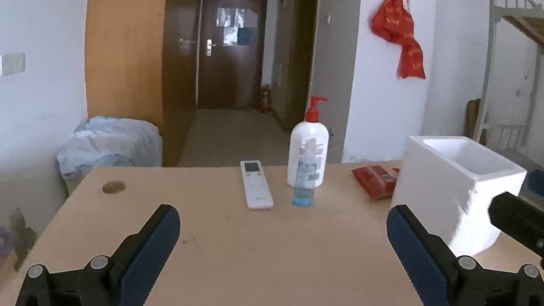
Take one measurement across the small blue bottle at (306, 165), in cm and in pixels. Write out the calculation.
Physical span ~ 13.1 cm
Opposite edges: (301, 206), (311, 138)
Apparent span = sqrt((311 - 301)**2 + (206 - 138)**2) = 69 px
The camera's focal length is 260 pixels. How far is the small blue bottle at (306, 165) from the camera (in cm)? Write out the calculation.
Depth = focal length * physical span / apparent span = 260 * 13.1 / 69 = 49.4 cm
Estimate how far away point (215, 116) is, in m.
3.669
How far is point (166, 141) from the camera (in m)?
1.704
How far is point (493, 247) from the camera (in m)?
0.340
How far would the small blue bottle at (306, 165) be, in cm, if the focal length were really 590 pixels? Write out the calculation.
Depth = focal length * physical span / apparent span = 590 * 13.1 / 69 = 112.0 cm
